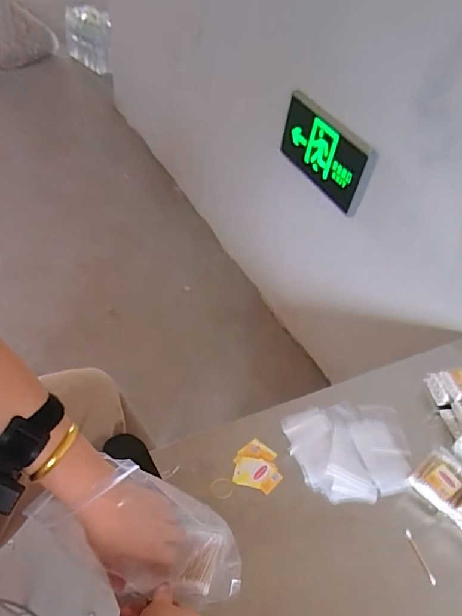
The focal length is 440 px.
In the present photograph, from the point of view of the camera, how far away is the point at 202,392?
4.265ft

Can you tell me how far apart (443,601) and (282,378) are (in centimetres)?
83.9

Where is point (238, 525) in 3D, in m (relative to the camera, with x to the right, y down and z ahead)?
(0.010, 0.305, 0.548)

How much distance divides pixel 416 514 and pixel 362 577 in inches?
5.37

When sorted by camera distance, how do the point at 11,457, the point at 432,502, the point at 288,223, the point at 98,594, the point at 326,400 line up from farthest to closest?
the point at 288,223 > the point at 98,594 > the point at 326,400 > the point at 432,502 > the point at 11,457

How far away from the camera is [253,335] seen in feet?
4.737

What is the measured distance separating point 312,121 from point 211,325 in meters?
0.631

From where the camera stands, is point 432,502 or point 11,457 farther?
point 432,502

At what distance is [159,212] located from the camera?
193.2 cm

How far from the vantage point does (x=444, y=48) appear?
83.8 centimetres

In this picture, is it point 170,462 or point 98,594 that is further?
point 98,594

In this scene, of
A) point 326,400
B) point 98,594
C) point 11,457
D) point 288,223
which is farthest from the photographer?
point 288,223

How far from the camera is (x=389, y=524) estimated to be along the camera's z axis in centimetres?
56.0

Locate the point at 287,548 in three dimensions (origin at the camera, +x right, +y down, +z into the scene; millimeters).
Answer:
(74, 327, 529)

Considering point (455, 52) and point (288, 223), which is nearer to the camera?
point (455, 52)

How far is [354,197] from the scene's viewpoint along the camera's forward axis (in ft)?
3.624

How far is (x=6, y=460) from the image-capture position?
0.348 meters

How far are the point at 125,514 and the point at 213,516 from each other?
6.24 inches

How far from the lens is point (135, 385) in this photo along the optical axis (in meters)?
1.291

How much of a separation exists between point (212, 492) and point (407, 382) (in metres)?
0.413

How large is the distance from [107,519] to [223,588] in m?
0.195

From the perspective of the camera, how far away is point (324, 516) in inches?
22.07

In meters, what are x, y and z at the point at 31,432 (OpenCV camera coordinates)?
(-0.169, 0.112, 0.350)
